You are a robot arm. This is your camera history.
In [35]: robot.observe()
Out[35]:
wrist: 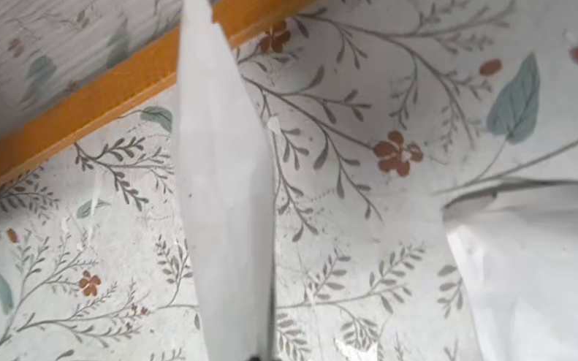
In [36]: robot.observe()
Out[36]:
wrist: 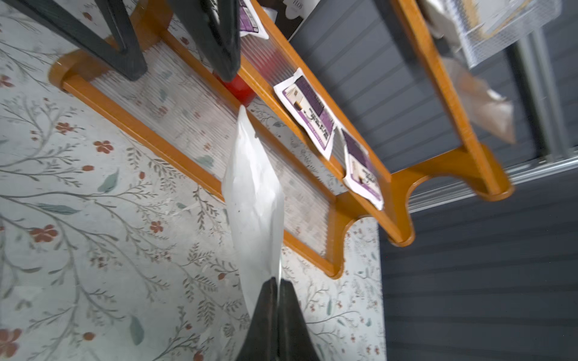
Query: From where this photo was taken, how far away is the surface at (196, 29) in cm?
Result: About 8.0 cm.
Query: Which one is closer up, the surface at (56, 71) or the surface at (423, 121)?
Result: The closer one is the surface at (56, 71).
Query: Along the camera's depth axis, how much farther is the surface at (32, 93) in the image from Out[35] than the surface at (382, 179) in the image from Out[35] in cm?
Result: The surface at (32, 93) in the image from Out[35] is 6.5 cm farther back.
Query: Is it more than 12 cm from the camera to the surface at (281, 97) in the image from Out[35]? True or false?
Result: True.
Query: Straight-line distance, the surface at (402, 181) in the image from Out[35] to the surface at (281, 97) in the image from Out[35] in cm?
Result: 6.6 cm or so.
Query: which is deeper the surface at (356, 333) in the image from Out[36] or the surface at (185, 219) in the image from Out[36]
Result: The surface at (356, 333) in the image from Out[36] is the farther one.
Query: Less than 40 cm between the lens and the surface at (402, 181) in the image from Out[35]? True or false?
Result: True.
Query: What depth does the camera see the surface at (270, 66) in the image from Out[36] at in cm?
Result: Around 24.1 cm.
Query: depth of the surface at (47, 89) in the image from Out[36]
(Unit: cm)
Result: I'd say 21.7 cm.
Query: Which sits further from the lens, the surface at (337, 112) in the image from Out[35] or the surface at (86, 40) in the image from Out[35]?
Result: The surface at (86, 40) in the image from Out[35] is deeper.
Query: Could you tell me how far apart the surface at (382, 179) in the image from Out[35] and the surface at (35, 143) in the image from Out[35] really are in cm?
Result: ~17.9 cm
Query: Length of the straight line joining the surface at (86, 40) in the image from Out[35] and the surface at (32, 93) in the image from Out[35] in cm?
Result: ~4.8 cm
